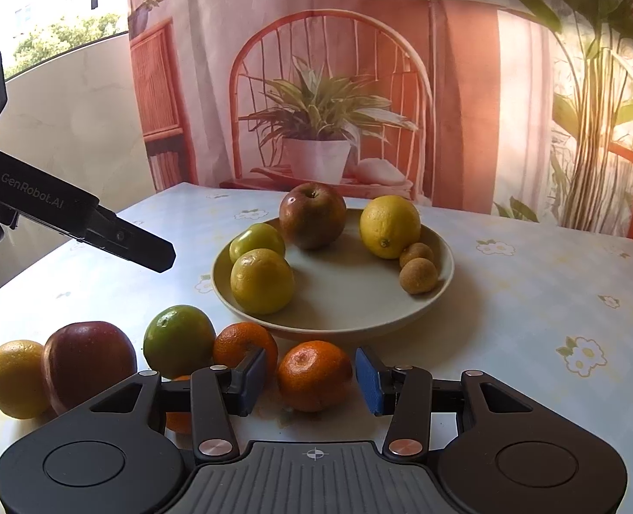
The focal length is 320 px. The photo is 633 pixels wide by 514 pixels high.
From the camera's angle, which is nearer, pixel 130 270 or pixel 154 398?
pixel 154 398

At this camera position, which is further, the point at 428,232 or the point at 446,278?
the point at 428,232

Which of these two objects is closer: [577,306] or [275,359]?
[275,359]

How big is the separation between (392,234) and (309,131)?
1.259 ft

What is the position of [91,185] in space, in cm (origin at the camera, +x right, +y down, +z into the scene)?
(-73.9, -25.0, 85.7)

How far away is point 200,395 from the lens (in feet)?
0.253

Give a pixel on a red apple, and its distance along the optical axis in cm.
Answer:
(312, 220), 28.3 cm

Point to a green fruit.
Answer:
(179,341)

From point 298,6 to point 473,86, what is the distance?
32.6cm

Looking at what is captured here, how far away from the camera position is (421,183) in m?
0.526

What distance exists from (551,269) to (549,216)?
0.271 meters

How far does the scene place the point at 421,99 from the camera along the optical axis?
0.455m

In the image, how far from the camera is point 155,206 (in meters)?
0.520

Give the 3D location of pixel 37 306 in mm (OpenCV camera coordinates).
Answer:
(-322, 52, 265)

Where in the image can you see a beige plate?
[439, 278]

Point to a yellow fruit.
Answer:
[15,379]

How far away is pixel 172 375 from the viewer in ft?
0.537

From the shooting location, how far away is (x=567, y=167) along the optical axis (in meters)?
0.394

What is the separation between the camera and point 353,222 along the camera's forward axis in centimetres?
33.4

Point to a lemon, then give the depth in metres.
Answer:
(390, 226), 0.255 metres

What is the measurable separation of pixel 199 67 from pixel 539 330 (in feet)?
2.403

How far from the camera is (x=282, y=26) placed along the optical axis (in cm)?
47.3
